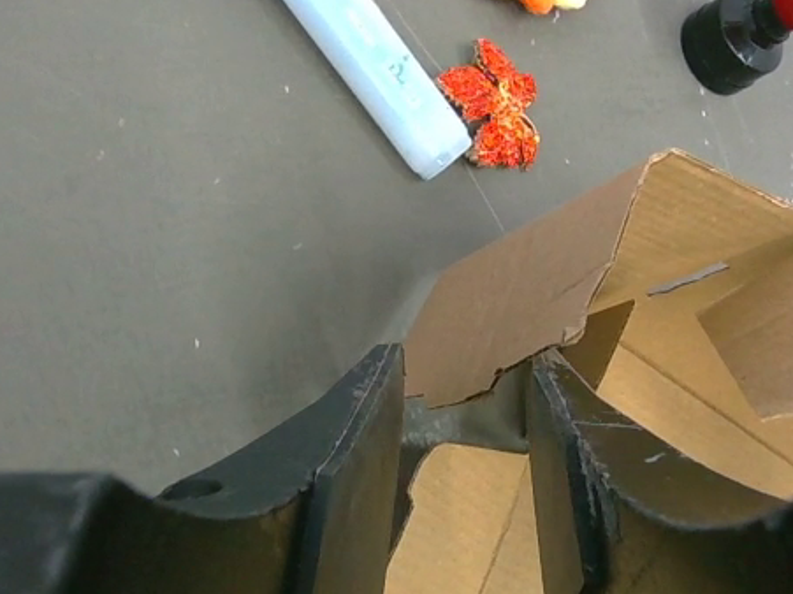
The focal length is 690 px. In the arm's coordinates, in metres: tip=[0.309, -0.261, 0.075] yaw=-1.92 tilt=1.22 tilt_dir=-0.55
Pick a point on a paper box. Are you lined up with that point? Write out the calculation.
Paper box: pixel (727, 318)
Where the gripper would land if lowered vertically: (461, 360)
Gap right in the picture ≈ 0.066 m
Gap up in the picture ≈ 0.014 m
Picture right, in the arm's axes = (cos(yaw), sin(yaw)) = (cos(-1.92), sin(-1.92)) = (-0.342, -0.940)
Picture up, in the arm's axes = (-sin(yaw), cos(yaw)) = (0.940, -0.342)
Move = gap right * picture right + gap up * picture up = 0.066 * (-0.342, -0.940) + 0.014 * (0.940, -0.342) = (-0.009, -0.067) m
Goal = tip + move = (0.309, -0.261) + (-0.009, -0.067) = (0.300, -0.328) m
Length of the move = sqrt((-0.009)^2 + (-0.067)^2) = 0.068 m
Lined up (within 0.02 m)? 0.068 >= 0.02, so no
